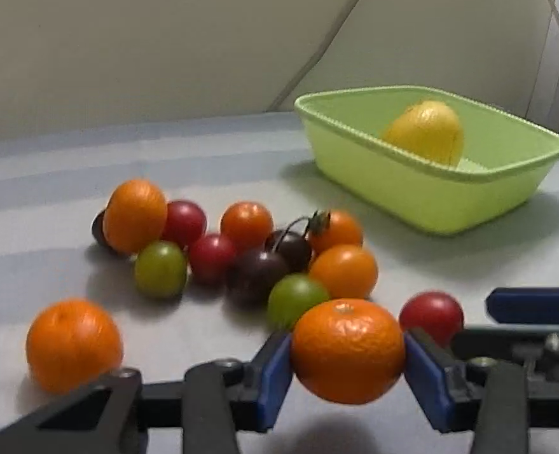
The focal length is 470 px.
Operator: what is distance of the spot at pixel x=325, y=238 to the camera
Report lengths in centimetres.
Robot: 23.8 centimetres.
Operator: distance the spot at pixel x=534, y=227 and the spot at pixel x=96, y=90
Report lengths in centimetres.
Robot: 42.0 centimetres.
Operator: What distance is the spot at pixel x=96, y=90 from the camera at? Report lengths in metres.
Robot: 0.445 metres.
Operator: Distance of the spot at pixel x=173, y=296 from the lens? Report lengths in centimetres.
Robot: 22.8 centimetres.
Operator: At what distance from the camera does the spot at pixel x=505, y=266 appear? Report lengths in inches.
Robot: 10.2 inches.
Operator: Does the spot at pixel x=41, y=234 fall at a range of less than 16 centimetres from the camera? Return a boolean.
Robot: False
